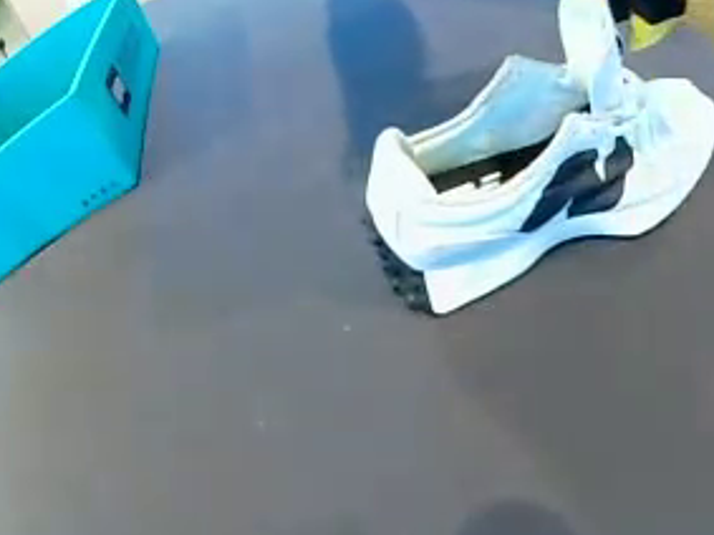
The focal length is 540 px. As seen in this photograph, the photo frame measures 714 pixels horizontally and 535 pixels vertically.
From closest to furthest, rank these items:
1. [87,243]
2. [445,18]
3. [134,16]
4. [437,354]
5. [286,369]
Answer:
[437,354] → [286,369] → [87,243] → [445,18] → [134,16]

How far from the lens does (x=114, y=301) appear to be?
0.47 metres

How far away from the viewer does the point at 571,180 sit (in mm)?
309

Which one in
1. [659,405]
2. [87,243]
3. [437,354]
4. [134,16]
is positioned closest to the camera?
[659,405]

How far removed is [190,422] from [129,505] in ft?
0.27

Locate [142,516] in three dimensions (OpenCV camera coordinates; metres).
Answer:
(-0.170, 0.166, 0.342)

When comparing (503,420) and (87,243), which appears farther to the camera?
(87,243)

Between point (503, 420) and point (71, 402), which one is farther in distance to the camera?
point (71, 402)

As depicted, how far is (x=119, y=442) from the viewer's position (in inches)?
15.03

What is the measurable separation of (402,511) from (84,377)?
0.31m

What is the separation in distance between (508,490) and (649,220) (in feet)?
0.71

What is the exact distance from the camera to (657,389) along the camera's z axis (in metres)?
0.29

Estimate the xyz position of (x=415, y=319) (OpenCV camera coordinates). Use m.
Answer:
(0.040, 0.035, 0.363)

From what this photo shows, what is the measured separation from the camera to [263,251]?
44.0 centimetres

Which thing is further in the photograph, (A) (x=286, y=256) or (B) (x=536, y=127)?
(A) (x=286, y=256)

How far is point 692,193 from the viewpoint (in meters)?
0.36

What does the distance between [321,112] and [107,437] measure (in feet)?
1.17

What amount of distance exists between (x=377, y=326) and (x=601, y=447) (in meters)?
0.17

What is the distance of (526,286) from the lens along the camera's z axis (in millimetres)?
353

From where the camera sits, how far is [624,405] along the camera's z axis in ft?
0.94

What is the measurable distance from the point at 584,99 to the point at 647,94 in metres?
0.04

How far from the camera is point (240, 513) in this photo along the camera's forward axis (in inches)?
12.64

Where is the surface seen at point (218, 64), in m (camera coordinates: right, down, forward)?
(-0.201, -0.271, 0.668)
